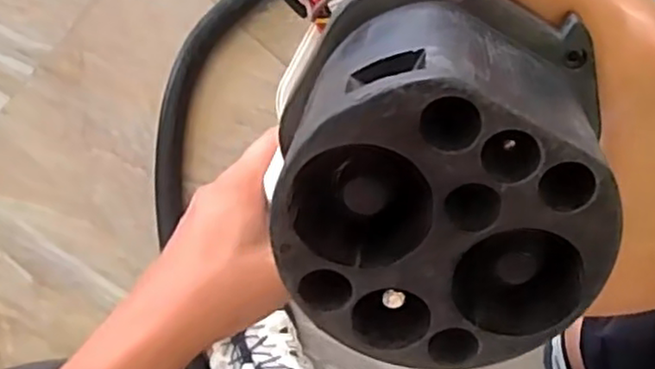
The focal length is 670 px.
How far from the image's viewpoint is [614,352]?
527 millimetres

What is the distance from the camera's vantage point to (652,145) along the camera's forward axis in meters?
0.156

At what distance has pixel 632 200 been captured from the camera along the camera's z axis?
0.159m

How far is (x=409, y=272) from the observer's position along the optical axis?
12.3 cm

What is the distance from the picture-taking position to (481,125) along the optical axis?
0.106 metres

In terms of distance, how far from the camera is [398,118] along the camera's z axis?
10.8 centimetres
